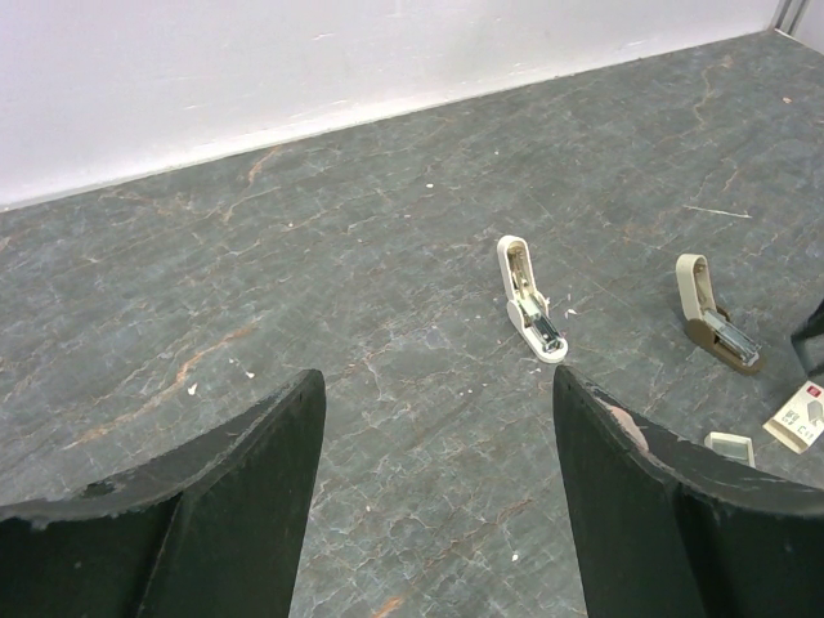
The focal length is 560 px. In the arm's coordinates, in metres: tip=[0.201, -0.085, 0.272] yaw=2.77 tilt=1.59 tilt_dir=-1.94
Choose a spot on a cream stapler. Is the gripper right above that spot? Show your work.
Cream stapler: pixel (528, 299)
Going straight down, the gripper lands at: (454, 612)
Offset right in the picture ~ 0.069 m
Offset up in the picture ~ 0.237 m
Picture right, in the arm's axes = (cos(yaw), sin(yaw)) = (cos(2.77), sin(2.77)) = (-0.932, 0.363)
Picture up, in the arm's axes = (-sin(yaw), cos(yaw)) = (-0.363, -0.932)
Move = offset right * picture right + offset up * picture up = 0.069 * (-0.932, 0.363) + 0.237 * (-0.363, -0.932) = (-0.150, -0.196) m
New position = tip + move = (0.201, -0.085) + (-0.150, -0.196) = (0.051, -0.281) m
Length of the move = sqrt((-0.150)**2 + (-0.196)**2) = 0.247 m
Lined up (within 0.02 m)? 0.247 >= 0.02, so no
